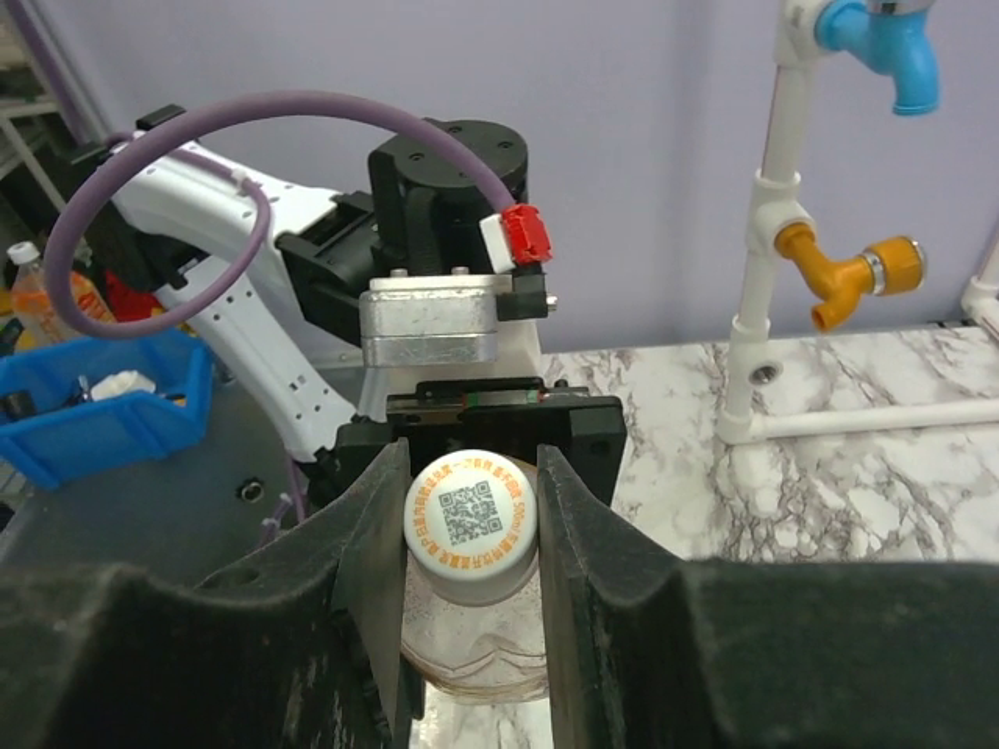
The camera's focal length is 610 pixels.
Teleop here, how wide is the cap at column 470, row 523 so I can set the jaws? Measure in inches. 1.0
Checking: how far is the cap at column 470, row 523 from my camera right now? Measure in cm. 12.1
